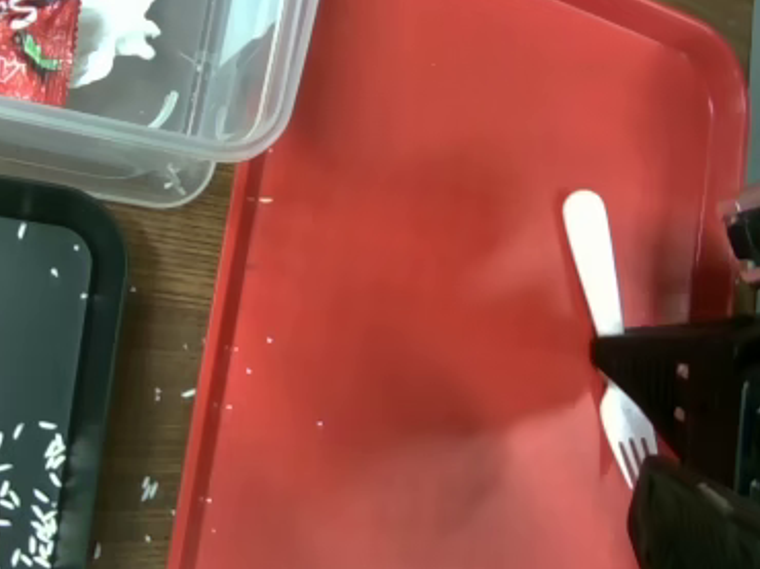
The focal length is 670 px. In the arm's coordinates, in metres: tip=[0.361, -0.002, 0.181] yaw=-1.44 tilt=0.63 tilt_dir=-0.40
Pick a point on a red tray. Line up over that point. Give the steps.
Red tray: at (405, 491)
Spot straight below the gripper: (148, 369)
Error right in the picture: about 0.119 m
Error up in the picture: about -0.060 m
Picture right, in the arm's axes = (cos(yaw), sin(yaw)) = (cos(-1.44), sin(-1.44)) = (0.130, -0.991)
Picture up, in the arm's axes = (-sin(yaw), cos(yaw)) = (0.991, 0.130)
Move = error right * picture right + error up * picture up = 0.119 * (0.130, -0.991) + (-0.060) * (0.991, 0.130) = (-0.044, -0.126) m
New position = tip + move = (0.361, -0.002) + (-0.044, -0.126) = (0.317, -0.128) m
Distance to move = sqrt((-0.044)^2 + (-0.126)^2) = 0.133 m
Already lined up (within 0.02 m)? 0.133 >= 0.02, so no
